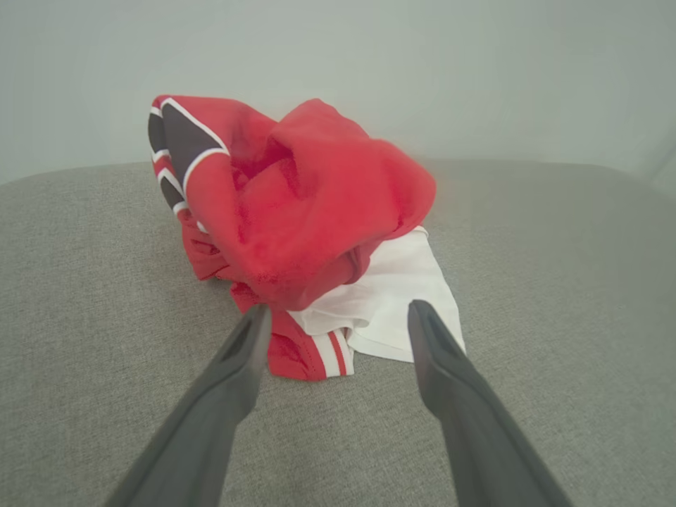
How much depth separates the spot at pixel x=592, y=455 from the spot at pixel x=501, y=270?
1) 18mm 2) 100mm 3) 32mm 4) 57mm
-> 2) 100mm
Is the spot at pixel x=479, y=239 more remote from the camera than the spot at pixel x=237, y=91?
1) No 2) Yes
-> 1) No
From where the camera stands, is the spot at pixel x=614, y=235 or the spot at pixel x=21, y=98 closer?
1) the spot at pixel x=21, y=98 2) the spot at pixel x=614, y=235
-> 2) the spot at pixel x=614, y=235
Range to the spot at pixel x=421, y=263?
1) 245mm 2) 360mm
-> 1) 245mm
Roughly how far is the spot at pixel x=421, y=263 from the spot at pixel x=592, y=455 in the actual scene?
1) 142mm 2) 250mm 3) 783mm 4) 443mm
-> 1) 142mm
Based on this photo, what's the distance between the spot at pixel x=21, y=98 and the spot at pixel x=479, y=239?
1) 509mm 2) 339mm
-> 1) 509mm
